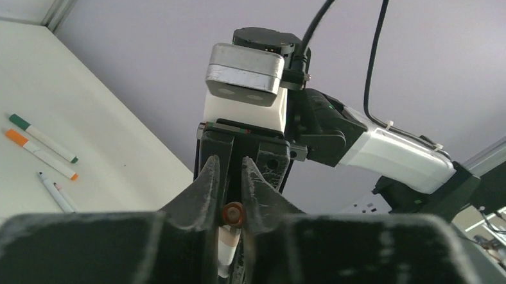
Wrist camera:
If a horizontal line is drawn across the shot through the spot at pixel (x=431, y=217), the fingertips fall above it.
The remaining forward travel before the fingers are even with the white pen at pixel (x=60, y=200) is 10.0 cm.
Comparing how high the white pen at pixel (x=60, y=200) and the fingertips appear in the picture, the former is lower.
